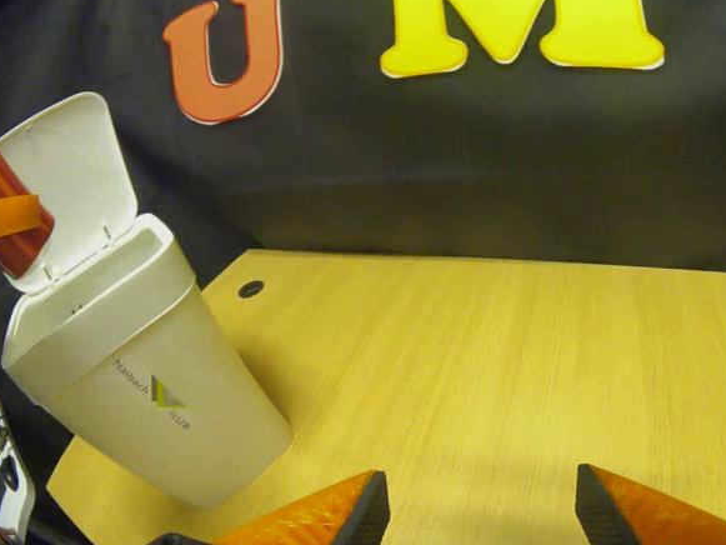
Question: What's the distance to point (585, 61) from the camera position (millimeters)? Just the number.
Answer: 370

Question: distance from camera to point (276, 38) (millimeters)? Just the number.
Answer: 523

Question: From where this photo was taken, how far away is point (514, 319) (millimeters)? Just the number.
Answer: 501

Question: Based on this photo, what's the distance between point (276, 38) and point (667, 353) (millimeters)? Just the number.
Answer: 752

